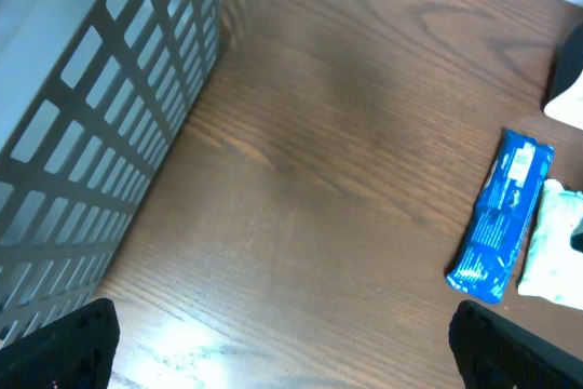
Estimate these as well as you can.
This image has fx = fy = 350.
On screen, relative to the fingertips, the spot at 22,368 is lower.
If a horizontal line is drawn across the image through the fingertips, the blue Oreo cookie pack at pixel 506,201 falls above it.
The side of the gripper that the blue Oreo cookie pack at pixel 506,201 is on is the right.
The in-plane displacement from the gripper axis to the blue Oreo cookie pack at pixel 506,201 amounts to 24.2 cm to the right and 9.8 cm down.
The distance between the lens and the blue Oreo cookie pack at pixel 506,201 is 37.4 cm.
